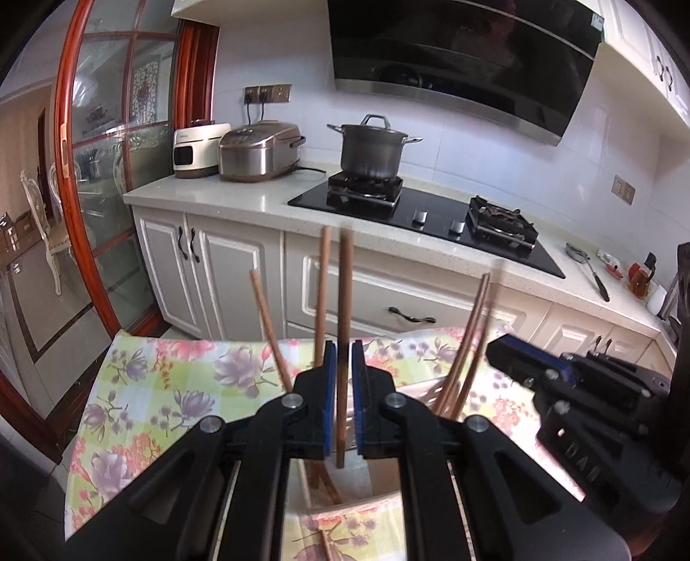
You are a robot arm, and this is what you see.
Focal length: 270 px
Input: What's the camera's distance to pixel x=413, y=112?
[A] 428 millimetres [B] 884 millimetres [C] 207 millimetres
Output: B
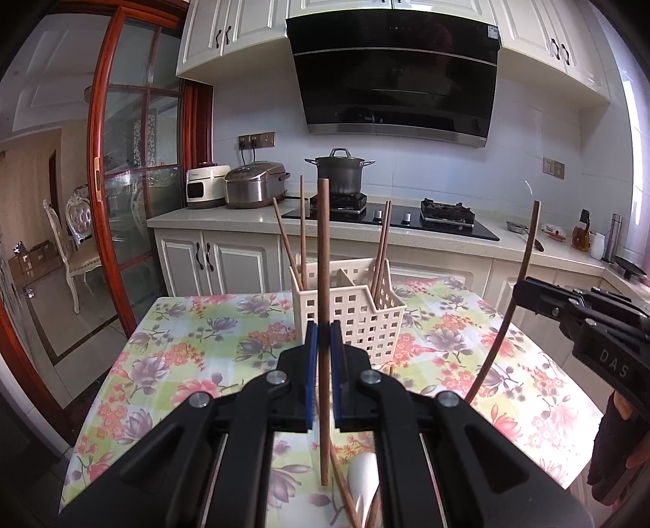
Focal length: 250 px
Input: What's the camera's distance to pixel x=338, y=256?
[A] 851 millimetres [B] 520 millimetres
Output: A
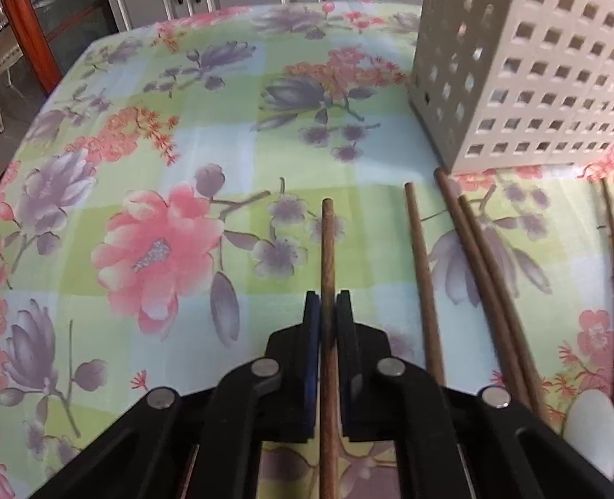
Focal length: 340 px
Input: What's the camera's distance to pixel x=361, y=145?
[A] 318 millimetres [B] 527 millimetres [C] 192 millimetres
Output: C
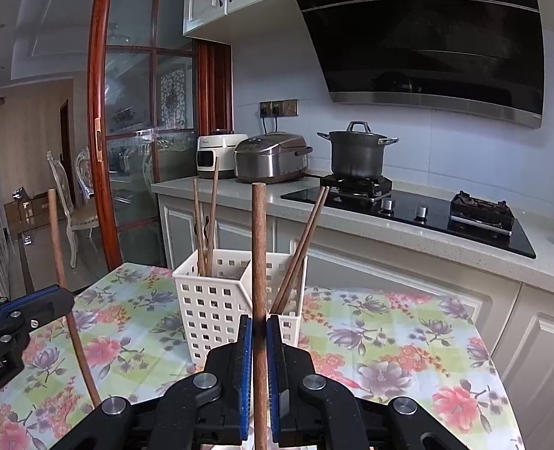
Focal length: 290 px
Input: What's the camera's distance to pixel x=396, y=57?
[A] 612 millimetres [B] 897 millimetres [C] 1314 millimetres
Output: B
